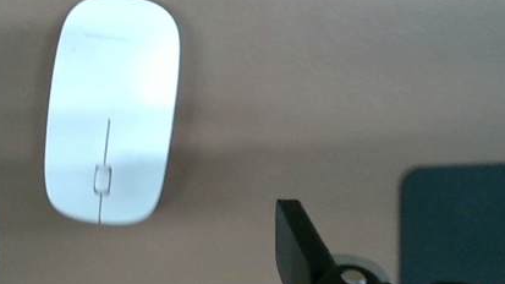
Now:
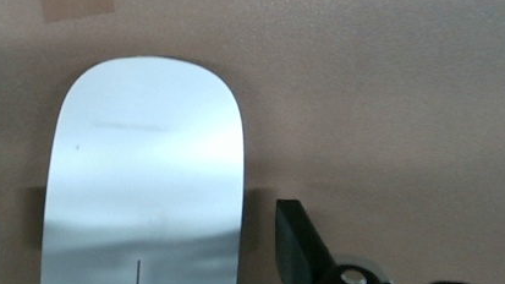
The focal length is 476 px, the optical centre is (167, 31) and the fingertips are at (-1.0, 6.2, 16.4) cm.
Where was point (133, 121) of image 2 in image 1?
[110, 34]
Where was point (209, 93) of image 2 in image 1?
[160, 22]
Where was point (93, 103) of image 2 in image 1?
[84, 22]
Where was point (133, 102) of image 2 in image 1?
[110, 23]
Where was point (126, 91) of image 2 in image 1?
[106, 16]
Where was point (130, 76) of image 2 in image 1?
[108, 7]
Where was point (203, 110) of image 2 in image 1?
[154, 31]
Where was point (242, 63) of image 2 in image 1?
[185, 5]
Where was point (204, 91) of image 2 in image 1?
[157, 20]
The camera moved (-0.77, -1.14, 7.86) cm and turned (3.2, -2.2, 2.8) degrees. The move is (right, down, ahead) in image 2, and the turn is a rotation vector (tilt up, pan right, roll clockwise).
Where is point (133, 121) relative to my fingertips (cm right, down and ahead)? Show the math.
Match in image 1: (110, 34)
Lens distortion: small
Without the rotation = (110, 34) rotated by (-3.2, 2.2, -2.8) degrees = (129, 63)
Parallax in y = 63 - 121 = -58 px
Pixels from centre = 63 - 31 = 32 px
Depth = (focal length * move down - pixels from centre * move ahead) / parallax = (476 * (-1.14) - 32 * 7.86) / (-58) = (-542.64 - 251.52) / (-58) = -794.16 / (-58) = 13.7 cm
Right of the camera = (x - centre x) * depth / focal length = (133 - 167) * 13.7 / 476 = -1.0 cm
Down from the camera = (y - centre y) * depth / focal length = (121 - 31) * 13.7 / 476 = 2.6 cm
From the fingertips = (right, down, depth) - fingertips = (-1.0, 2.6, 13.7) - (-1.0, 6.2, 16.4) = (0.0, -3.6, -2.7) cm
Is that point where the fingertips would close? no
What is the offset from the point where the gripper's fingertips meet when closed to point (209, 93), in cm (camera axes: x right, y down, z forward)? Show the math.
Match in image 1: (160, 22)
Lens distortion: small
Without the rotation = (160, 22) rotated by (-3.2, 2.2, -2.8) degrees = (178, 48)
Parallax in y = 48 - 93 = -45 px
Pixels from centre = 48 - 31 = 17 px
Depth = (focal length * move down - pixels from centre * move ahead) / parallax = (476 * (-1.14) - 17 * 7.86) / (-45) = (-542.64 - 133.62) / (-45) = -676.26 / (-45) = 15.0 cm
Right of the camera = (x - centre x) * depth / focal length = (209 - 167) * 15.0 / 476 = 1.3 cm
Down from the camera = (y - centre y) * depth / focal length = (93 - 31) * 15.0 / 476 = 2.0 cm
From the fingertips = (right, down, depth) - fingertips = (1.3, 2.0, 15.0) - (-1.0, 6.2, 16.4) = (2.3, -4.2, -1.4) cm
Is that point where the fingertips would close? no
